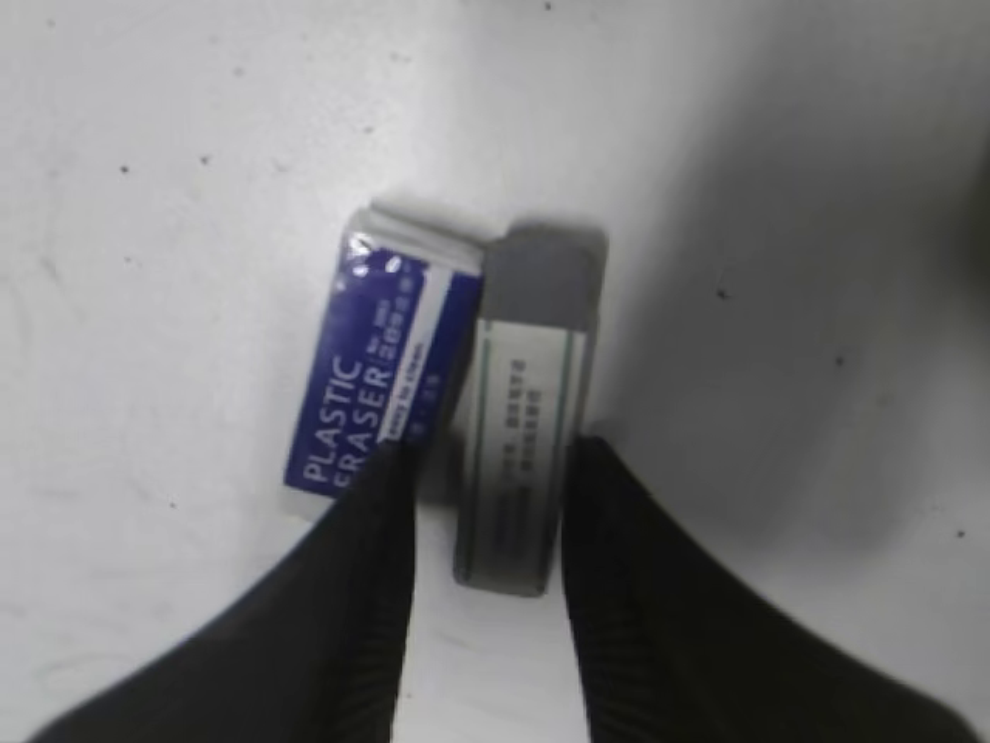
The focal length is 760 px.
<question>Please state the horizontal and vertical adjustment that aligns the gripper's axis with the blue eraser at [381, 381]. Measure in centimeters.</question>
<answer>left 1.6 cm, then up 2.4 cm</answer>
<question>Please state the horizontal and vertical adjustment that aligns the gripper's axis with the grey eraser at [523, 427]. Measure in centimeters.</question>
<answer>right 0.4 cm, then up 2.0 cm</answer>
